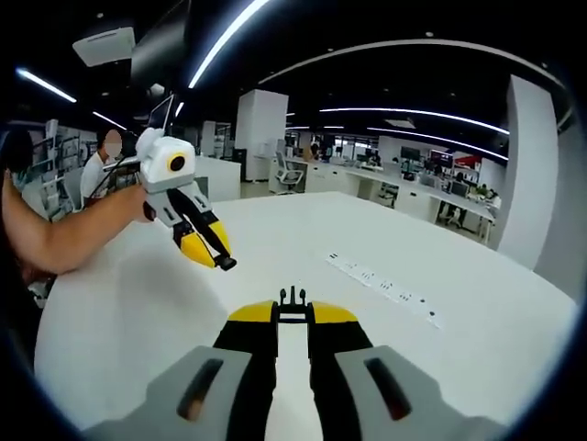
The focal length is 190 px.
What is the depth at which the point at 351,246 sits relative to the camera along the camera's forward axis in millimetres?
442

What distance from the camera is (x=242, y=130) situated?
15.264ft

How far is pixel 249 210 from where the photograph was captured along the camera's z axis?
624mm

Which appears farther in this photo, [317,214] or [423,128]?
[423,128]

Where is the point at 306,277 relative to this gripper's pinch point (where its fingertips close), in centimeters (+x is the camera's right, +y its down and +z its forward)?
(1.3, 4.4, 19.6)

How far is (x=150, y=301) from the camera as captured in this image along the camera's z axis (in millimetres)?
217

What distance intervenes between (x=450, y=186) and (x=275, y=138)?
4.289m

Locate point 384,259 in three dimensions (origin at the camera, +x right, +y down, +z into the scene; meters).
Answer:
(0.205, 0.088, 0.392)

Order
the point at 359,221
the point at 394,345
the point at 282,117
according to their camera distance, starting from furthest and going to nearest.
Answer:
1. the point at 282,117
2. the point at 359,221
3. the point at 394,345

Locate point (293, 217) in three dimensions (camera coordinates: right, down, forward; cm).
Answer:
(0.4, -0.9, 60.3)

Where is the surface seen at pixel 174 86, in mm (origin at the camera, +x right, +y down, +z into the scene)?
(-2941, -3320, 3287)

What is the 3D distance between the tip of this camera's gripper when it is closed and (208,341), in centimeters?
16.1

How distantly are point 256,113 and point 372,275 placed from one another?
493.4 cm

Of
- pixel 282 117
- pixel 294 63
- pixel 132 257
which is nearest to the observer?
pixel 132 257

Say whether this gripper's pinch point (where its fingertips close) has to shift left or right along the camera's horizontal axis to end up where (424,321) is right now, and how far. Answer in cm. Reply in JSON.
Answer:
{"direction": "right", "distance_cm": 19.0}

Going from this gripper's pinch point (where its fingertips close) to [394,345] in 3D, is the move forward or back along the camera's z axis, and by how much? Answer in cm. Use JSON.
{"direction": "forward", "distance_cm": 5.7}

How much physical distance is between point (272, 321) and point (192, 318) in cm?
19.9

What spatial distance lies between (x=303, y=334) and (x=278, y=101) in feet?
17.619

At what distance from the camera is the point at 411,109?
349.9 centimetres

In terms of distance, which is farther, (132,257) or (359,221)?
(359,221)

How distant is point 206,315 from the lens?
22.9 cm

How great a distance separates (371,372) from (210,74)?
498.4 centimetres

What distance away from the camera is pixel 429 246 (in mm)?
466

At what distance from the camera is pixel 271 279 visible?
0.315 metres

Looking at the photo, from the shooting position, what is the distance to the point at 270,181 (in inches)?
156.67

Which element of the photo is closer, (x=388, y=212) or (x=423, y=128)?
(x=388, y=212)

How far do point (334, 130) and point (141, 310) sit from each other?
5.629 meters
